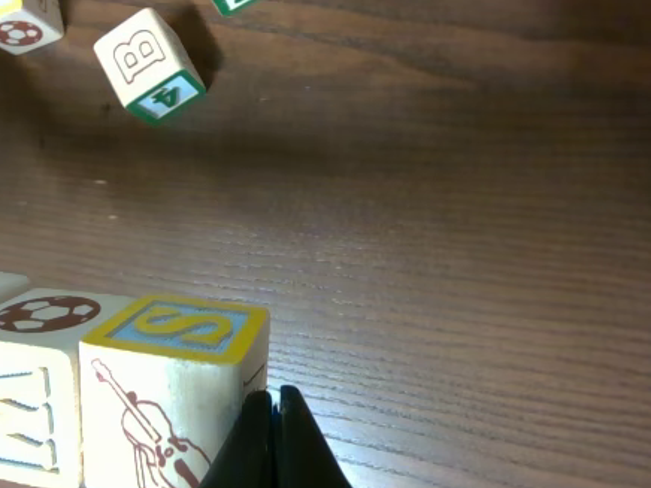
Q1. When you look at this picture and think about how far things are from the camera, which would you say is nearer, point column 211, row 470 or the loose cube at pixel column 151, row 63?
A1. Point column 211, row 470 is in front.

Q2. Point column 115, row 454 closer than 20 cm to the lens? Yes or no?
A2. Yes.

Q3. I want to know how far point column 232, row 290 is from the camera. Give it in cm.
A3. Approximately 21 cm.

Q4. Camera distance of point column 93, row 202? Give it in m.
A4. The depth is 0.22 m.

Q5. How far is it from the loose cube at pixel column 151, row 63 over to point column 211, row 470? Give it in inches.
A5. Estimated: 6 in.

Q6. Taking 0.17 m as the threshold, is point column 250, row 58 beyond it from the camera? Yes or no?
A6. Yes.

